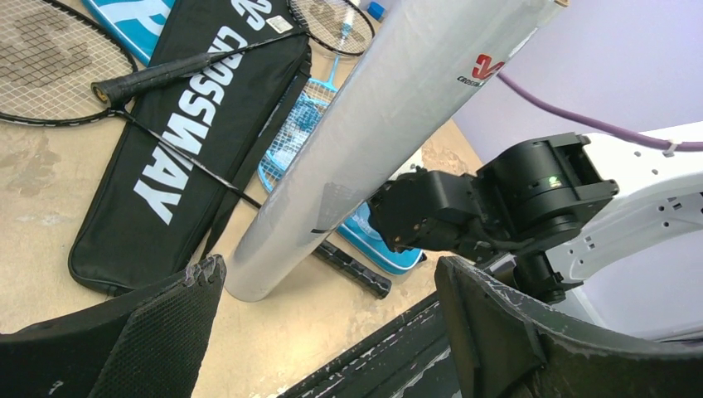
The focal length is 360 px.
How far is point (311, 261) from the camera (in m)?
0.476
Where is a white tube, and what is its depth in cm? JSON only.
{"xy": [418, 75], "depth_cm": 17.6}
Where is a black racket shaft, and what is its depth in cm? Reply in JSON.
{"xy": [115, 90], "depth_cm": 41.1}
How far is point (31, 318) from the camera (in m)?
0.299
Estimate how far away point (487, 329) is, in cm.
10.8
